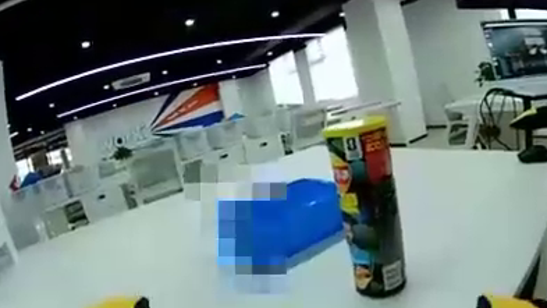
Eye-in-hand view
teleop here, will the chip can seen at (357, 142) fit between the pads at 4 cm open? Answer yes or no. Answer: No
